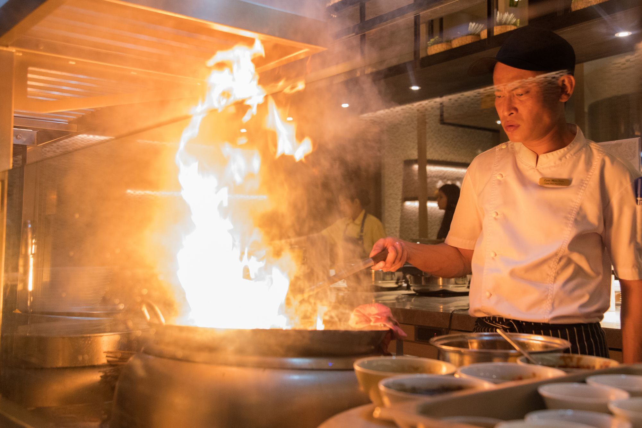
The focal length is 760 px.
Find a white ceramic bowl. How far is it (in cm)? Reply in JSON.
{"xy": [425, 387], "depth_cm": 105.3}
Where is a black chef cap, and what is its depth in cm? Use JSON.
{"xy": [529, 53], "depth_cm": 178.9}
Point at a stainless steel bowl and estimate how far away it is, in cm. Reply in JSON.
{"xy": [492, 347], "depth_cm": 129.1}
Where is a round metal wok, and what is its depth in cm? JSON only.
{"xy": [265, 341], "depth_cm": 142.3}
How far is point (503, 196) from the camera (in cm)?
197.6
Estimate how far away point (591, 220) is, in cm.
182.2
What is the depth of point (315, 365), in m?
1.404
